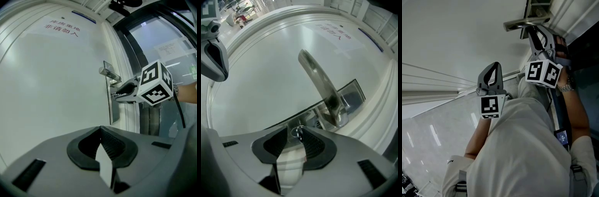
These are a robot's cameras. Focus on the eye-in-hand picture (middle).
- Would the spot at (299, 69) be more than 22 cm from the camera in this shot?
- No
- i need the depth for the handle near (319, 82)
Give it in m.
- Close to 0.076 m.
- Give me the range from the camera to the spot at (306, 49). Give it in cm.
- It's 16.0 cm away.
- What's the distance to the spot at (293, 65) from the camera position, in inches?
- Around 6.1 in.
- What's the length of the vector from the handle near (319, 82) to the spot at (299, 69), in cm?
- The distance is about 10.1 cm.
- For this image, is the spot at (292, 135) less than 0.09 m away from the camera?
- No
